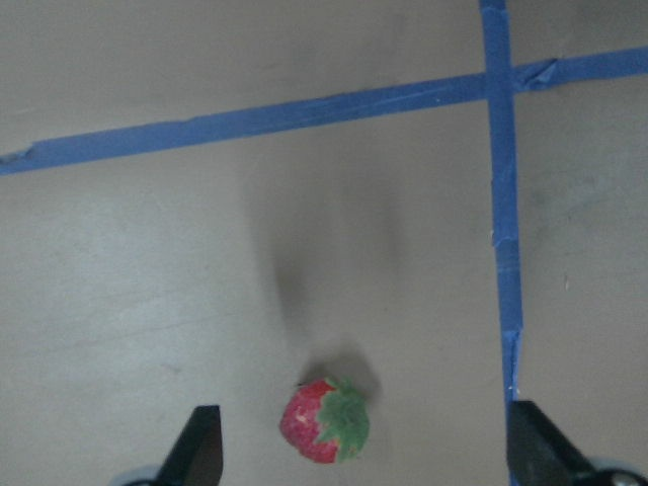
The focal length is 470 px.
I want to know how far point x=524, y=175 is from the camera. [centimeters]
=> Roughly 18.7 centimeters.
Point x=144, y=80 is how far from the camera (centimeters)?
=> Roughly 16.9 centimeters.
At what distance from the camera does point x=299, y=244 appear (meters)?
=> Roughly 0.186 meters.
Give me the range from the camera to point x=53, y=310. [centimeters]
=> Roughly 18.4 centimeters.
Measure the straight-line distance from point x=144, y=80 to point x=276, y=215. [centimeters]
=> Roughly 6.8 centimeters.
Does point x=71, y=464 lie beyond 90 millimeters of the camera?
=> Yes.
